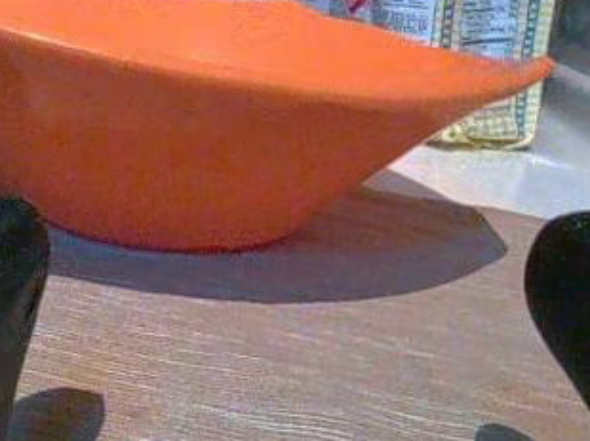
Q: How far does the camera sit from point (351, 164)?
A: 16.5cm
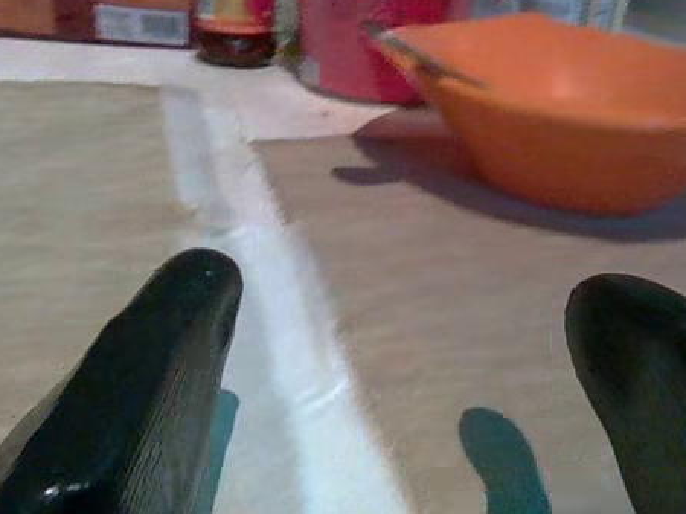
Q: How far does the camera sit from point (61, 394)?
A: 6.7cm
